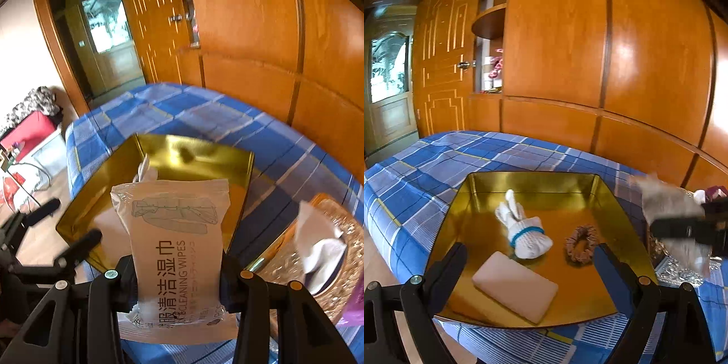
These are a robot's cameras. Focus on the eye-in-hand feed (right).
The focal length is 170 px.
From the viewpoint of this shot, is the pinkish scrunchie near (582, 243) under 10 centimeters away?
No
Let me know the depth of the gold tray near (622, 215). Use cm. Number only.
26.4
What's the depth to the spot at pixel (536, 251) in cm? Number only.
21.2
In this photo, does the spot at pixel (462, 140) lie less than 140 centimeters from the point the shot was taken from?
Yes
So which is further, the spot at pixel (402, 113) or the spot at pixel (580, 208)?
spot at pixel (402, 113)
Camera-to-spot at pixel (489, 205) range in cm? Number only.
32.0
